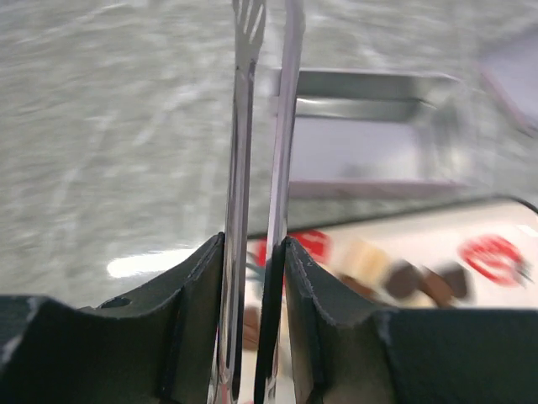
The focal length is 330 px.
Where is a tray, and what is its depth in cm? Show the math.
Pixel: (378, 135)
Endpoints: (378, 197), (382, 73)
Size in the image = √((382 − 378)² + (197 − 73)²) = 124 px
Physical size ≈ 12.6 cm
Distance from the camera = focal length × physical size / size in the image = 330 × 12.6 / 124 = 33.5 cm
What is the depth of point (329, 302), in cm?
7.8
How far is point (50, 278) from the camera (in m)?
0.300
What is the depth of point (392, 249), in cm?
32.4
